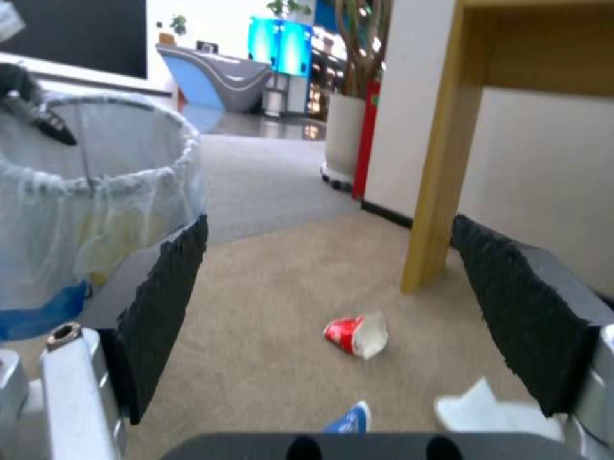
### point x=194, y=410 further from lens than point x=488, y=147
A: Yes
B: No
B

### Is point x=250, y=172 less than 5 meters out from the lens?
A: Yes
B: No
A

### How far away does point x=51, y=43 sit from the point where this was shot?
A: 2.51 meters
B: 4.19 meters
B

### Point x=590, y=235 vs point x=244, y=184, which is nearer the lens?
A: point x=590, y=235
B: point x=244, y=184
A

